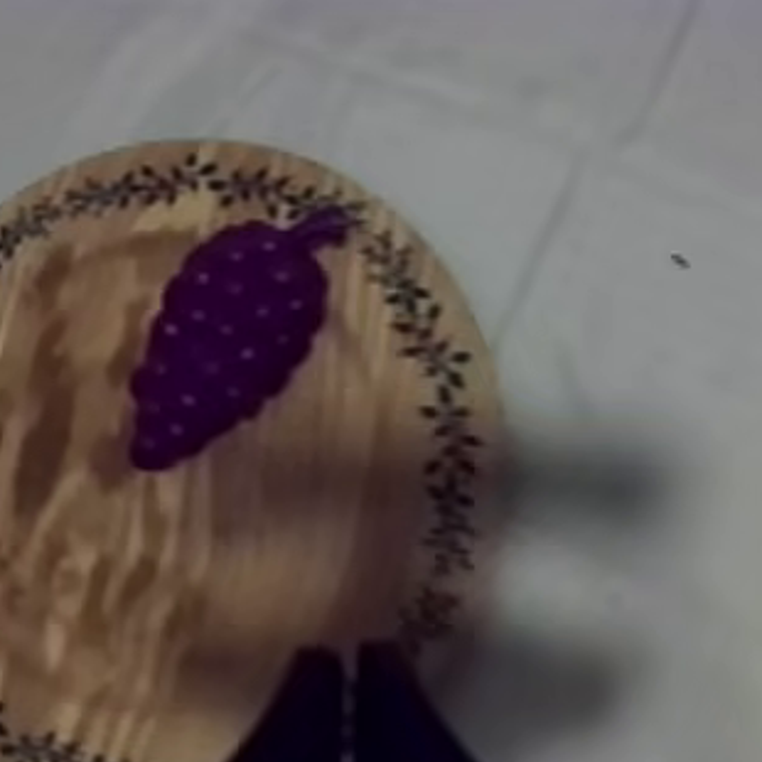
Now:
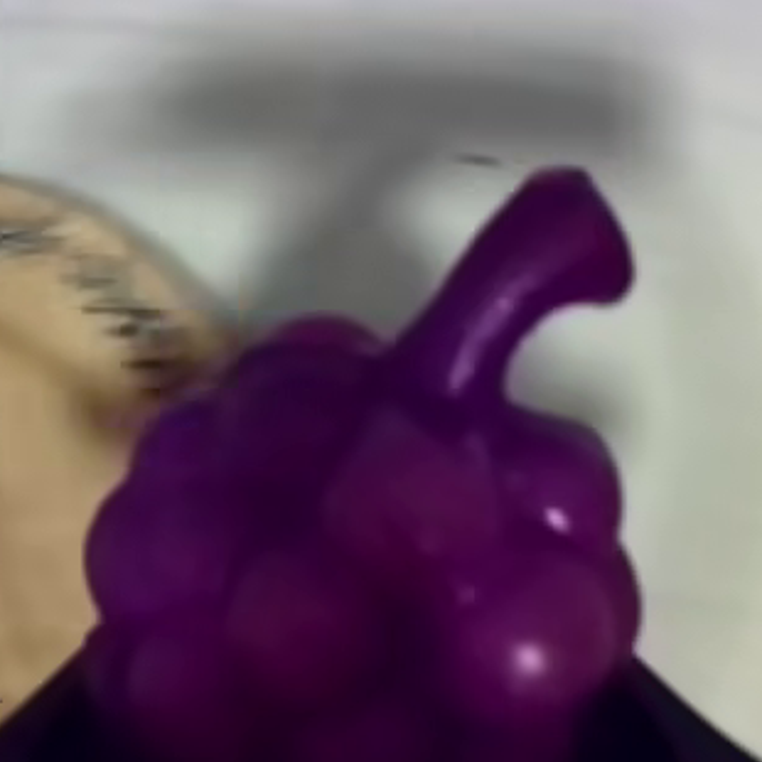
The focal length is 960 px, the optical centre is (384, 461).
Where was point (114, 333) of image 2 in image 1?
[383, 299]
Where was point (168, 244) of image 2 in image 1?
[444, 254]
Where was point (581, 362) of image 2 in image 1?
[729, 420]
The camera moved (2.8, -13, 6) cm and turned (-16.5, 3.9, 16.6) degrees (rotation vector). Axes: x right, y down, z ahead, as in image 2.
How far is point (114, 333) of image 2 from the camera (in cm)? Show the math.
In image 1: (383, 299)
Lens distortion: too large to triangulate
Estimated depth ≈ 30.5 cm
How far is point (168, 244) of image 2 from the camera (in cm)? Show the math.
In image 1: (444, 254)
Lens distortion: too large to triangulate
Estimated depth ≈ 30.9 cm
